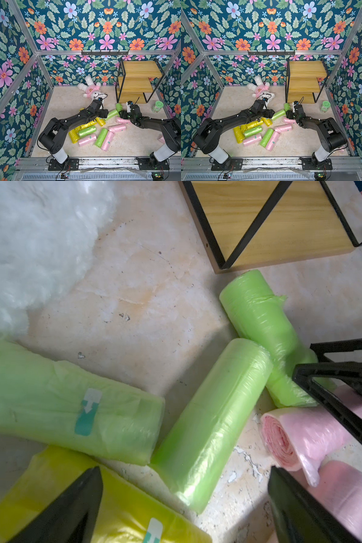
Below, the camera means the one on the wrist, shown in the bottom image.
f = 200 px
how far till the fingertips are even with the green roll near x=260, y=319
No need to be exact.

13 cm

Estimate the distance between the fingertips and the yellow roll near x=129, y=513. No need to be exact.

6 cm

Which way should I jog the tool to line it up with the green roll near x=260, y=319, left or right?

right

